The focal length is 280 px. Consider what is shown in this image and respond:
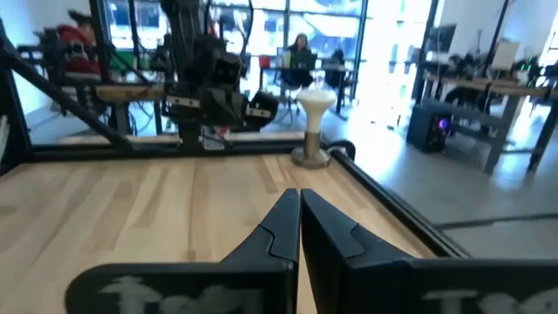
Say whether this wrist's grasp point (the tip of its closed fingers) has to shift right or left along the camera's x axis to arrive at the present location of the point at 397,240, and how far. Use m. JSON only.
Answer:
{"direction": "right", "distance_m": 0.175}

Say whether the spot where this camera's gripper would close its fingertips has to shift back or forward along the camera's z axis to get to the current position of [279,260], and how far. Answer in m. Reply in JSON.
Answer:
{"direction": "back", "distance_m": 0.051}

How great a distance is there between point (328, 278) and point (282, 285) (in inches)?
1.73

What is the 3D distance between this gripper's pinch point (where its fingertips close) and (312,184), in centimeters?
50.0

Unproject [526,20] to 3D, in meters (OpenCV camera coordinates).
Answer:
(3.053, -1.639, 3.449)

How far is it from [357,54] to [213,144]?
4.732 meters

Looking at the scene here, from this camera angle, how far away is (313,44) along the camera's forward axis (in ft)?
15.552

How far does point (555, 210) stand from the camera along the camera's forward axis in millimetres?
2217

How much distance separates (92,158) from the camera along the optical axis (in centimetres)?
65.5

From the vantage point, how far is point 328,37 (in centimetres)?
474.8

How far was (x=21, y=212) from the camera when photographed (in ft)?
1.490

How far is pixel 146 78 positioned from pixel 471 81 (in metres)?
3.114

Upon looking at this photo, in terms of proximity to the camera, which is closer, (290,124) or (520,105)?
(520,105)

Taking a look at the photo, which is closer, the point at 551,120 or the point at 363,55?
the point at 551,120

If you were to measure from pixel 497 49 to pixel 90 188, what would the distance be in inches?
139.67

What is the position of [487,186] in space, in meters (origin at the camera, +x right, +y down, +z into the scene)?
(1.924, 0.293, 2.569)

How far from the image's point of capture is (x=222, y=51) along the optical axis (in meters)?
0.472

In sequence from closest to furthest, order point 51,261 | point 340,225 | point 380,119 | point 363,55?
point 340,225 < point 51,261 < point 380,119 < point 363,55

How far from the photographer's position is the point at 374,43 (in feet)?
15.944

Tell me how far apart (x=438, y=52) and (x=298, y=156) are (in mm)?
3866

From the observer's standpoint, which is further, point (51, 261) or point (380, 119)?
point (380, 119)

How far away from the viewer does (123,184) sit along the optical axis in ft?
1.831

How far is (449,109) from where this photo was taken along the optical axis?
317.6cm

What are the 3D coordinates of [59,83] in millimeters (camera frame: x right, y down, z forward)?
(-1225, -398, 1578)

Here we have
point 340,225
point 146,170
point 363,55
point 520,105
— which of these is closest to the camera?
point 340,225

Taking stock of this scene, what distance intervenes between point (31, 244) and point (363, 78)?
5.219 m

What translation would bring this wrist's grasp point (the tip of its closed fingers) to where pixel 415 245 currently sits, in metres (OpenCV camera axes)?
(0.198, 0.119, 0.316)
